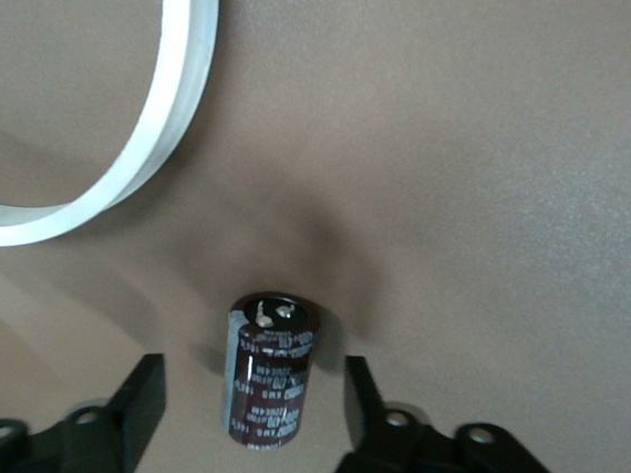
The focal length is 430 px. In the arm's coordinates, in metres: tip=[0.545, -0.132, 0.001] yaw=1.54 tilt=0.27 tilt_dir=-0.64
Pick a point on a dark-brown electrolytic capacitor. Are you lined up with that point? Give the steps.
Dark-brown electrolytic capacitor: pixel (271, 368)
Going straight down, the gripper lands at: (253, 388)
Error right in the image ≈ 0.012 m
Error up in the image ≈ 0.026 m
Image right, in the arm's axes = (cos(yaw), sin(yaw)) = (cos(1.54), sin(1.54)) = (0.031, 1.000)
Image up, in the arm's axes = (-sin(yaw), cos(yaw)) = (-1.000, 0.031)
Move = error right * image right + error up * image up = 0.012 * (0.031, 1.000) + 0.026 * (-1.000, 0.031) = (-0.026, 0.013) m
Goal = tip + move = (0.545, -0.132) + (-0.026, 0.013) = (0.519, -0.119) m
Distance to move = sqrt((-0.026)^2 + 0.013^2) = 0.029 m
Lined up (within 0.02 m)? 0.029 >= 0.02, so no
